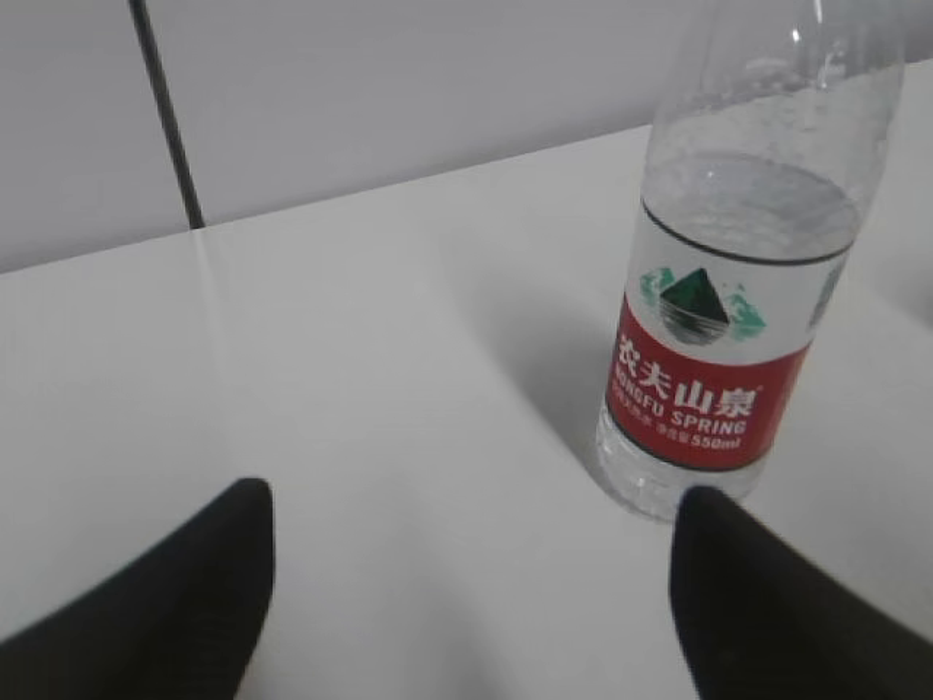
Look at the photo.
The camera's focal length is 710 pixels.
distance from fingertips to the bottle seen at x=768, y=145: 5 inches
